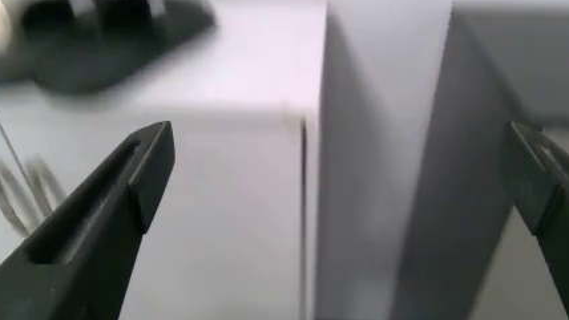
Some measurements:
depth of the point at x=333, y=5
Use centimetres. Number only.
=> 65.9
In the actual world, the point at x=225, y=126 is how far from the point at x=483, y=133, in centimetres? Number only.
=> 30.7
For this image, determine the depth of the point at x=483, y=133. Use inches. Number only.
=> 20.0
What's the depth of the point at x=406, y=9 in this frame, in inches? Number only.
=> 25.8
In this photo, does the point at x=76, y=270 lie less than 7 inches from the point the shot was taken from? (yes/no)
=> yes
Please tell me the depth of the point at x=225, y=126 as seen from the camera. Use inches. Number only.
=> 16.7
